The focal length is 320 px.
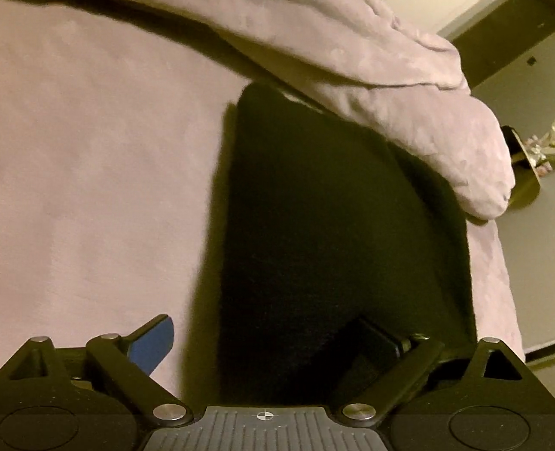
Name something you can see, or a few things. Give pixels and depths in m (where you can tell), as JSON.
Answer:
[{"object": "rolled lilac duvet", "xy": [370, 56], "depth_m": 0.369}, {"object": "black garment", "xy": [331, 232]}, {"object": "lilac bed sheet", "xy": [61, 172], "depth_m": 0.175}]

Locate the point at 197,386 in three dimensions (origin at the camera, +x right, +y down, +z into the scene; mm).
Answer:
(-49, 99, 177)

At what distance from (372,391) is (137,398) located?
2.20 inches

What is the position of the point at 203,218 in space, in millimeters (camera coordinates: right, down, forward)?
(-55, -5, 236)

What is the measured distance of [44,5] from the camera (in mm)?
210

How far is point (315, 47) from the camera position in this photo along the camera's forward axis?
1.115 feet

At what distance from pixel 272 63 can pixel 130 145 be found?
21.5 centimetres

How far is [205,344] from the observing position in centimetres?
19.5

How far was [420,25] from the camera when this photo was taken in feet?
4.993

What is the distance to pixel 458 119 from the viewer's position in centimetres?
45.2

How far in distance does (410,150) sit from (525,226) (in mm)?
2047

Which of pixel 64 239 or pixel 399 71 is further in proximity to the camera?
pixel 399 71

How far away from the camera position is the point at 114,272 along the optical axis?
0.580 ft

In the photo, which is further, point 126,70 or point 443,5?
point 443,5

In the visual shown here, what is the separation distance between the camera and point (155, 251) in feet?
0.659

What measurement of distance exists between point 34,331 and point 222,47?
0.351m

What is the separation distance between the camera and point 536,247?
65.46 inches

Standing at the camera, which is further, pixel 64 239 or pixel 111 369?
pixel 64 239
